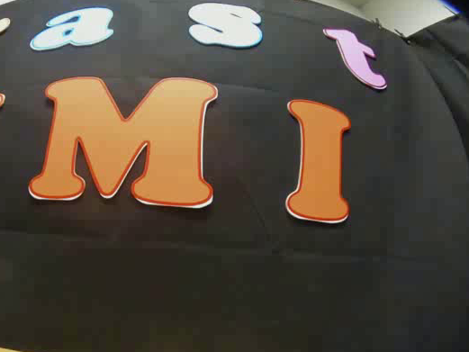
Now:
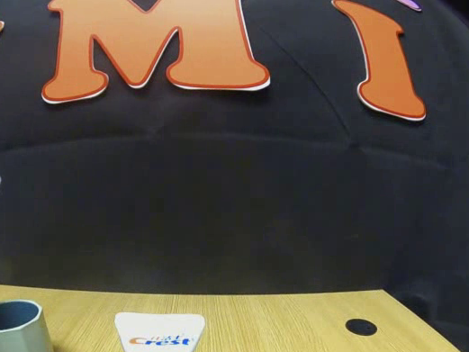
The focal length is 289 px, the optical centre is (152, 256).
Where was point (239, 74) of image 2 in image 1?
[188, 192]
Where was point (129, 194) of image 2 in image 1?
[91, 283]
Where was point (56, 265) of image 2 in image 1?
[25, 333]
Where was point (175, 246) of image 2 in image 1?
[125, 327]
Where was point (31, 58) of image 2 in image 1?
[25, 144]
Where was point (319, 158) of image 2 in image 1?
[246, 262]
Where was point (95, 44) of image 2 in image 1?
[79, 148]
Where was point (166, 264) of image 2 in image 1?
[117, 340]
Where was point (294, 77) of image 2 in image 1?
[234, 192]
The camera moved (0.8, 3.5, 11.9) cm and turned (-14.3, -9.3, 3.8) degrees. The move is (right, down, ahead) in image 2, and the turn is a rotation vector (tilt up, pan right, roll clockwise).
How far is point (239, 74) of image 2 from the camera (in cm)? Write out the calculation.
In image 1: (188, 192)
Lens distortion: too large to triangulate
Depth by eye ≈ 32.0 cm
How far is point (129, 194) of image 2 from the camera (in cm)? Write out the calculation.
In image 1: (91, 283)
Lens distortion: too large to triangulate
Depth by eye ≈ 43.5 cm
